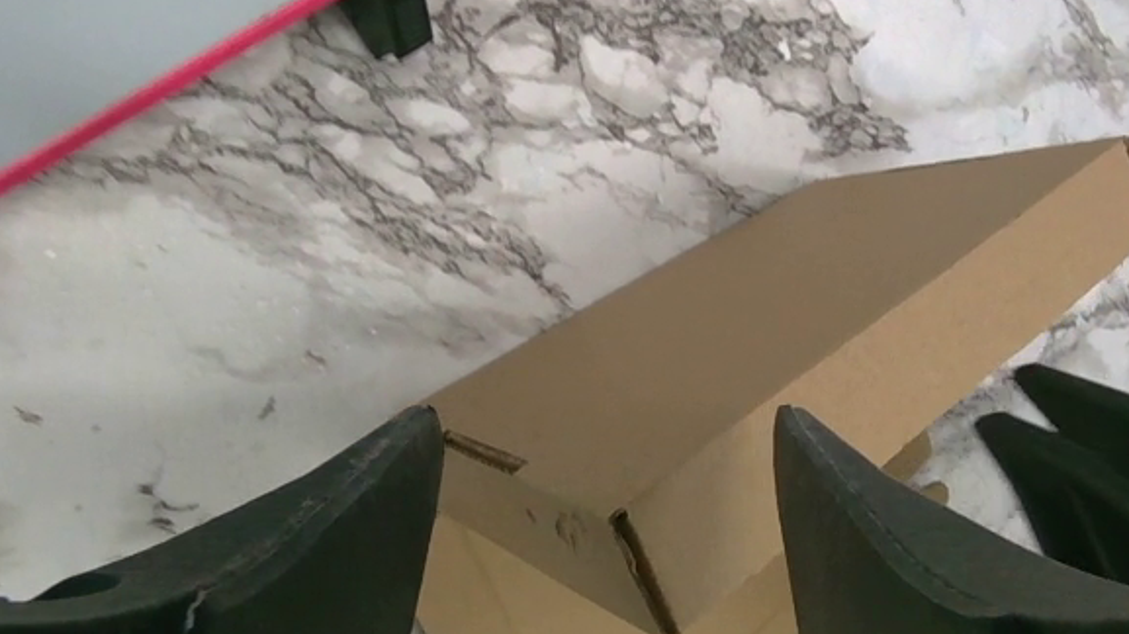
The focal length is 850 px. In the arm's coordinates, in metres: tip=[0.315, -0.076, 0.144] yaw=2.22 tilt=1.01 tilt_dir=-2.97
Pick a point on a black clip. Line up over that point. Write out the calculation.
Black clip: pixel (386, 12)
Going straight down, the gripper lands at: (360, 373)
Offset right in the image ≈ -0.003 m
Offset up in the image ≈ 0.098 m
Image right, in the arm's axes = (cos(yaw), sin(yaw)) = (cos(2.22), sin(2.22)) = (-0.605, 0.797)
Image up, in the arm's axes = (-sin(yaw), cos(yaw)) = (-0.797, -0.605)
Move = offset right * image right + offset up * image up = -0.003 * (-0.605, 0.797) + 0.098 * (-0.797, -0.605) = (-0.076, -0.062) m
New position = tip + move = (0.315, -0.076) + (-0.076, -0.062) = (0.239, -0.138) m
Length of the move = sqrt((-0.076)^2 + (-0.062)^2) = 0.098 m
Lined up before the move (within 0.02 m)? 0.098 >= 0.02, so no
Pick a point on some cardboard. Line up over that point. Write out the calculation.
Cardboard: pixel (865, 298)
Going straight down, the gripper lands at: (360, 373)
Offset right in the image ≈ 0.086 m
Offset up in the image ≈ 0.023 m
Image right, in the arm's axes = (cos(yaw), sin(yaw)) = (cos(2.22), sin(2.22)) = (-0.605, 0.797)
Image up, in the arm's axes = (-sin(yaw), cos(yaw)) = (-0.797, -0.605)
Move = offset right * image right + offset up * image up = 0.086 * (-0.605, 0.797) + 0.023 * (-0.797, -0.605) = (-0.070, 0.055) m
New position = tip + move = (0.315, -0.076) + (-0.070, 0.055) = (0.245, -0.021) m
Length of the move = sqrt((-0.070)^2 + 0.055^2) = 0.089 m
Lined up before the move (within 0.02 m)? 0.089 >= 0.02, so no
